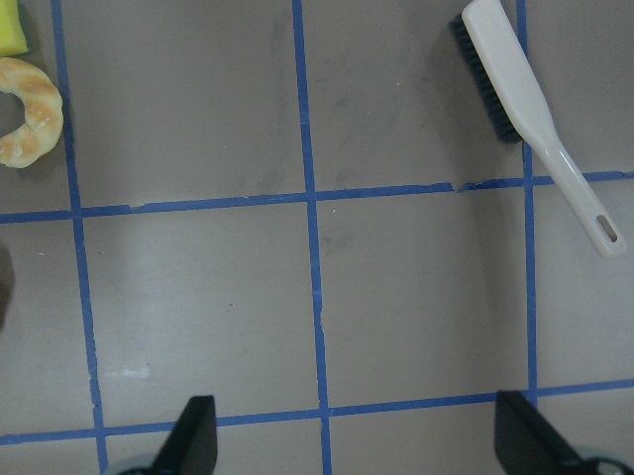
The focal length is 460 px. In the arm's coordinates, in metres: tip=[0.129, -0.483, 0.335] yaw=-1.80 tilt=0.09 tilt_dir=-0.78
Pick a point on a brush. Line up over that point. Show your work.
Brush: pixel (518, 111)
Spot straight below the gripper: (317, 285)
Offset right in the picture: about 0.196 m
Offset up in the picture: about 0.173 m
Picture right, in the arm's axes = (cos(yaw), sin(yaw)) = (cos(-1.80), sin(-1.80)) = (-0.227, -0.974)
Picture up, in the arm's axes = (-sin(yaw), cos(yaw)) = (0.974, -0.227)
Move = offset right * picture right + offset up * picture up = 0.196 * (-0.227, -0.974) + 0.173 * (0.974, -0.227) = (0.124, -0.230) m
Goal = tip + move = (0.129, -0.483) + (0.124, -0.230) = (0.253, -0.713) m
Length of the move = sqrt(0.124^2 + (-0.230)^2) = 0.261 m
Lined up before moving (within 0.02 m)? 0.261 >= 0.02, so no
